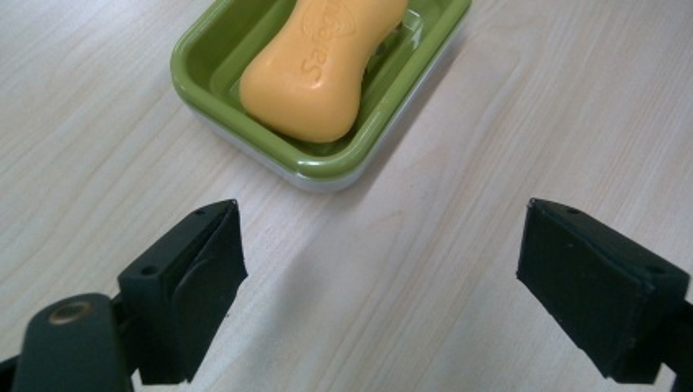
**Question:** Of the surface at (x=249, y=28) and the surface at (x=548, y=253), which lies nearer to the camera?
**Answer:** The surface at (x=548, y=253)

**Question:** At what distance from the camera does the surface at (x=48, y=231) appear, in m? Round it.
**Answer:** Approximately 0.16 m

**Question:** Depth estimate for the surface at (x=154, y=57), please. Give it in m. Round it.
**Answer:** Approximately 0.19 m

